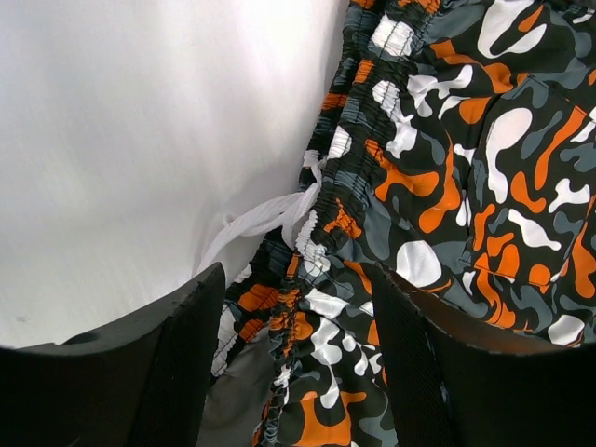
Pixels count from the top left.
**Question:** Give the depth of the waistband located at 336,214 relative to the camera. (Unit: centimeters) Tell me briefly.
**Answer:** That's 17.0 cm.

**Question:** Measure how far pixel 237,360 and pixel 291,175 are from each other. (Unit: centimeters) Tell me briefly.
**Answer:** 10.4 cm

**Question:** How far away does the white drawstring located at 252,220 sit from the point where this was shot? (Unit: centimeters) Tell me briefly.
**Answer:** 17.1 cm, roughly.

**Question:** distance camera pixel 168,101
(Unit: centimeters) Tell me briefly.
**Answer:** Its depth is about 16.8 cm.

